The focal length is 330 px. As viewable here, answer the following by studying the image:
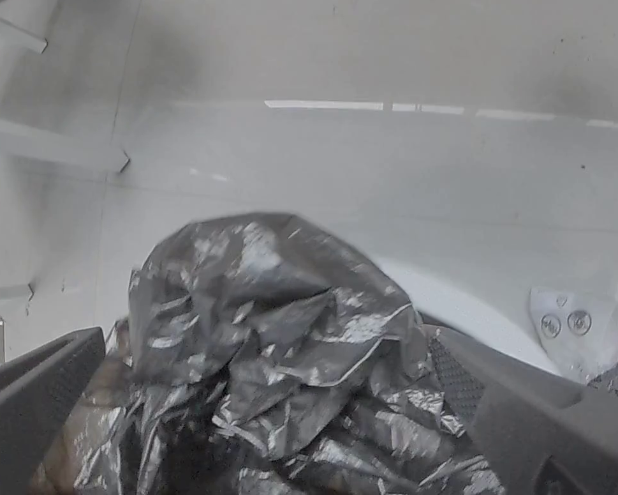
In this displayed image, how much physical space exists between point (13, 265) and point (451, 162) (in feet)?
2.460

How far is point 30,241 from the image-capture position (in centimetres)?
47.6

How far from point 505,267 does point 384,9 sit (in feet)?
1.043

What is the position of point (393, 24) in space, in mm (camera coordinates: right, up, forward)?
(107, 249, 324)

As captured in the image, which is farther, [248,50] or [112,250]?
[112,250]

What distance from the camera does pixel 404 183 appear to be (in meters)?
0.345

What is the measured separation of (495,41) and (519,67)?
40mm

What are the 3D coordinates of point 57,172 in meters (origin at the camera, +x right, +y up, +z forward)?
(-0.424, 0.108, 0.449)

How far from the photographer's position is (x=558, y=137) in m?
0.306

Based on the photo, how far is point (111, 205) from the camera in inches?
16.75

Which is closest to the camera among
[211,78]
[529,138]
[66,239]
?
[529,138]

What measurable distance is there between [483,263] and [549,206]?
9.4 centimetres

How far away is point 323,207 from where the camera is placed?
36.4cm

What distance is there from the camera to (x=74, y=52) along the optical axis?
42.3cm

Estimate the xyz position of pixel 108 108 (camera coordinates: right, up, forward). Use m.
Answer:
(-0.307, 0.202, 0.414)

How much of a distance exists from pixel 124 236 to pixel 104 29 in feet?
1.179

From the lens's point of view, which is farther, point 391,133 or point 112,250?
point 112,250

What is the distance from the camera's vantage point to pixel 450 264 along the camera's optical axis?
0.345 meters

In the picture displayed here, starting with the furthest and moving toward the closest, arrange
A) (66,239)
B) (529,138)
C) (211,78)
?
(66,239) > (211,78) > (529,138)

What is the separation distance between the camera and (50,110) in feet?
1.457

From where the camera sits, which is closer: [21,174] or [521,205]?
[521,205]

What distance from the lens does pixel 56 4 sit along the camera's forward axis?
426 mm

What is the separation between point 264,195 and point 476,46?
298 millimetres
